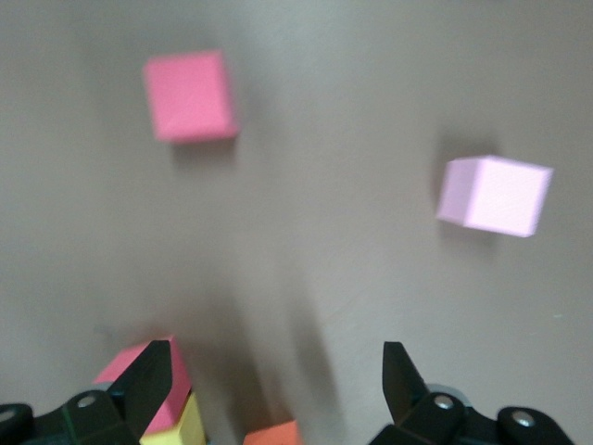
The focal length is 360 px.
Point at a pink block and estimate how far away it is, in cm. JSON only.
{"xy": [493, 194], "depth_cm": 30.9}
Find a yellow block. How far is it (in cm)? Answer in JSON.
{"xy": [188, 431], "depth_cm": 35.8}
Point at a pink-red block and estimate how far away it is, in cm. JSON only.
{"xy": [168, 414], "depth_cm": 33.1}
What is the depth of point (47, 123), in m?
0.344
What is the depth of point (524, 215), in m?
0.313
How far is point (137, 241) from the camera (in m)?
0.364
